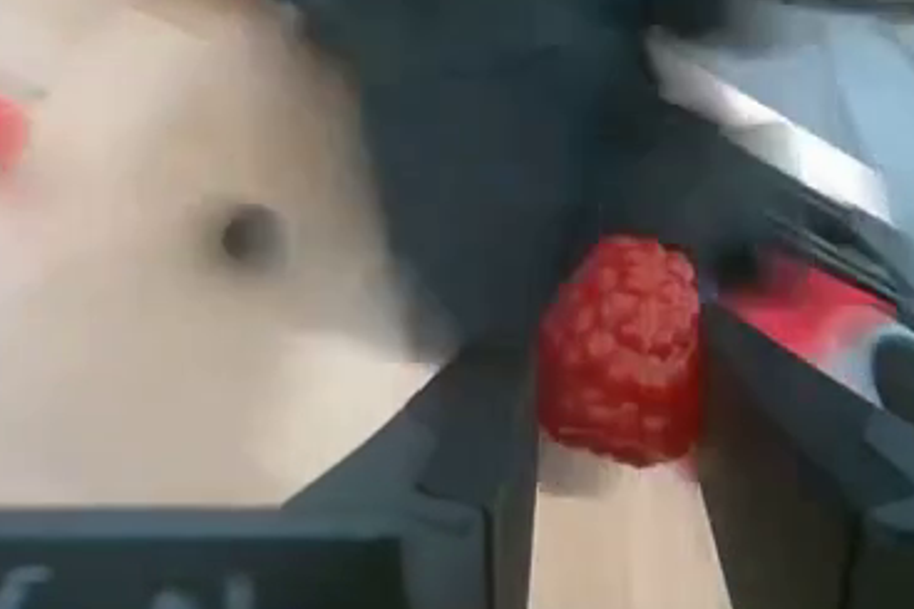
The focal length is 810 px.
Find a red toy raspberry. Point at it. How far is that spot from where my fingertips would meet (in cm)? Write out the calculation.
Where the fingertips would meet: pixel (594, 342), depth: about 10.9 cm
Red toy raspberry: pixel (622, 374), depth: about 9.4 cm
Forward = object depth - fingertip depth = 9.4 - 10.9 = -1.5 cm
Right of the fingertips: about 0.2 cm
Down from the fingertips: about 0.1 cm
Straight-line distance = sqrt(forward^2 + right^2 + down^2) = sqrt((-1.5)^2 + 0.2^2 + 0.1^2) = 1.5 cm
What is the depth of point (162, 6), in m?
0.373
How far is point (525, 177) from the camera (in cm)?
11.4
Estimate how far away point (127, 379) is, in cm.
25.9
